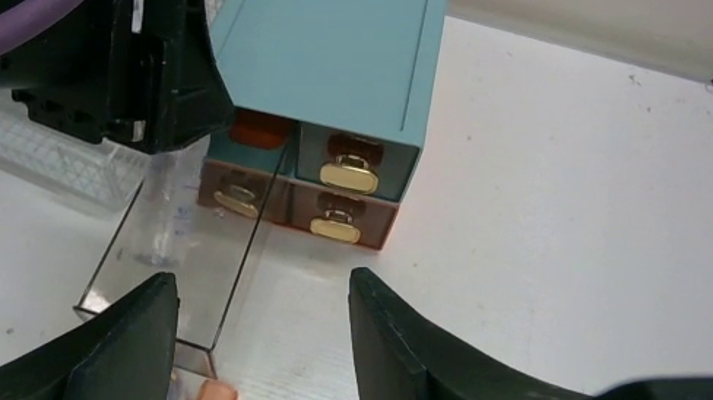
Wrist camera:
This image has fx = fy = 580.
Input: Would taping a card over the right half of the image leave the orange highlighter near <216, 399> mostly uncovered?
[1] yes [2] no
Output: 1
Input: Splitting the photo into two halves along a vertical line through the gripper, is the orange highlighter near <216, 399> missing from the right or left part?
[1] right [2] left
Output: 1
